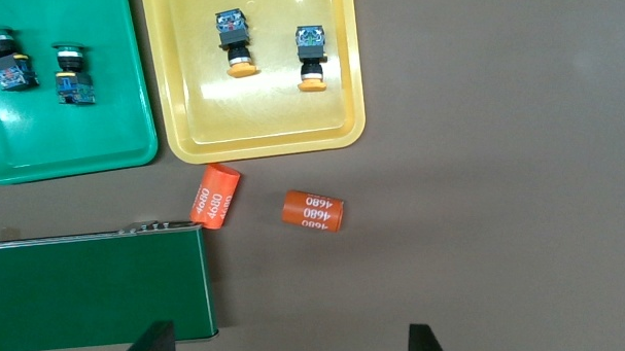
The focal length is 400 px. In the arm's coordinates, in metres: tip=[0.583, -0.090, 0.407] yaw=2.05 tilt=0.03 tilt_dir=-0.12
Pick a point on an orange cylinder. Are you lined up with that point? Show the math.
Orange cylinder: at (309, 210)
Spot straight below the gripper: (315, 191)
Gap right in the image ≈ -0.008 m
Gap up in the image ≈ -0.020 m
Image right, in the arm's axes = (cos(yaw), sin(yaw)) = (cos(2.05), sin(2.05)) = (-0.461, 0.887)
Image up, in the arm's axes = (-sin(yaw), cos(yaw)) = (-0.887, -0.461)
Move = gap right · image right + gap up · image up = -0.008 · (-0.461, 0.887) + (-0.020) · (-0.887, -0.461) = (0.021, 0.002) m
New position = tip + move = (0.583, -0.090) + (0.021, 0.002) = (0.604, -0.088) m
Length of the move = √(0.021² + 0.002²) = 0.021 m
Lined up (within 0.02 m)? 0.021 ≥ 0.02, so no
